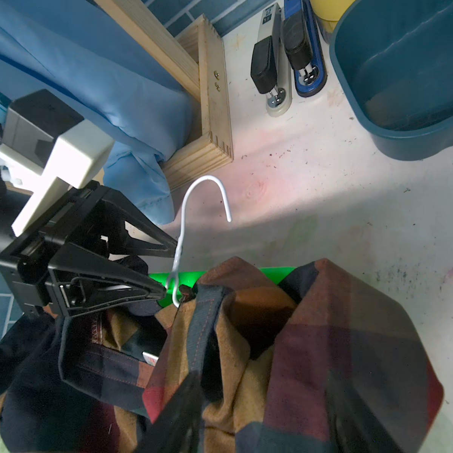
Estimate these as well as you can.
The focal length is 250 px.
the dark blue bin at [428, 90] left/right of gripper: right
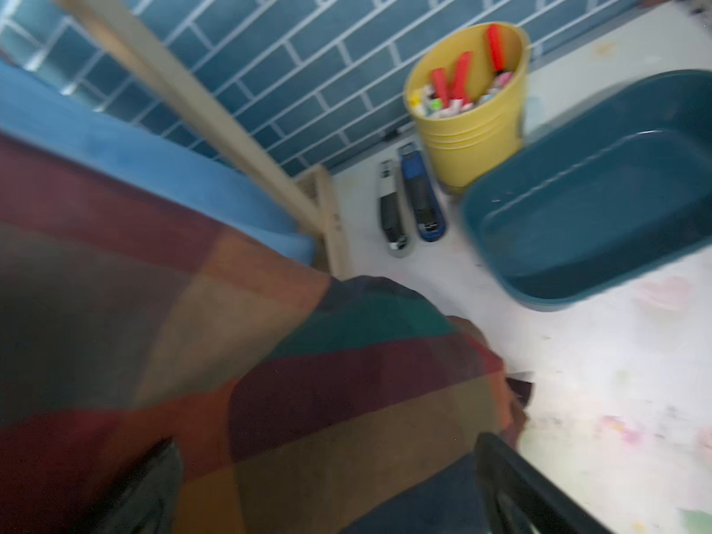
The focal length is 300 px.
the dark blue tray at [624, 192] left/right of gripper: right
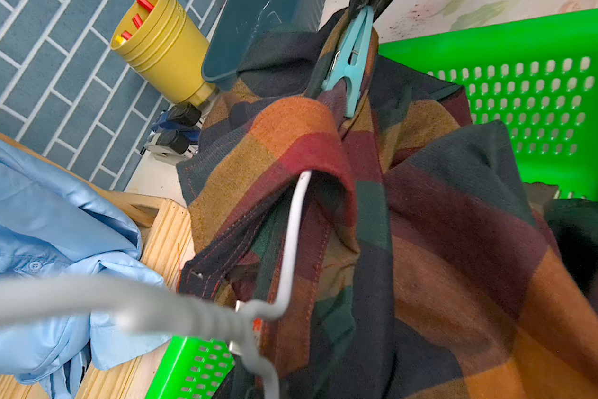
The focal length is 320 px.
the dark plaid cloth shirt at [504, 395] left/right of gripper: right
